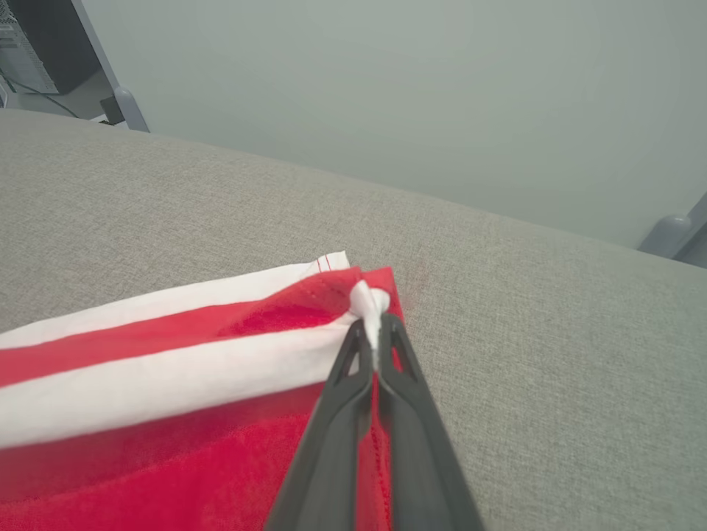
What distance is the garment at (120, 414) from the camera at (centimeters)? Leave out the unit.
14.7
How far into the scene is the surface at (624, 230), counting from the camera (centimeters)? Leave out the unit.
50.4
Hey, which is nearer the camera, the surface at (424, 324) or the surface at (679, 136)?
surface at (424, 324)
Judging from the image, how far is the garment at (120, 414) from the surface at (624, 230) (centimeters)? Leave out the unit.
61.3
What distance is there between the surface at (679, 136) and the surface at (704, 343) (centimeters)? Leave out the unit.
33.4
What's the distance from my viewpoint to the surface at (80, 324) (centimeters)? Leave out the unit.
18.2
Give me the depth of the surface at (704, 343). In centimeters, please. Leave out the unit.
18.8
